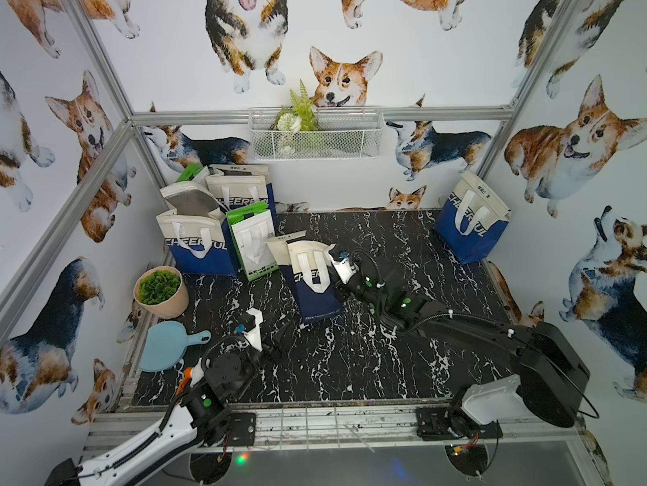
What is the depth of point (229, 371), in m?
0.58
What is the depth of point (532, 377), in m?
0.43
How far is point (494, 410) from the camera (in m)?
0.57
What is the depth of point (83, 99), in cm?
76.1
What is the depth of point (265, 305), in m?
0.98
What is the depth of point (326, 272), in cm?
77.5
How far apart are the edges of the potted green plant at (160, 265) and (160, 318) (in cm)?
15.9
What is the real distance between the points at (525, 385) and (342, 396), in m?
0.47
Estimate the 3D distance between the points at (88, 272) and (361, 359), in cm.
75.6
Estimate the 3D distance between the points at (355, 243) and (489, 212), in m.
0.45
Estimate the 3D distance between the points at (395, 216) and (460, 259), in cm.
29.5
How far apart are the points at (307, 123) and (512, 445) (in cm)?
97.7
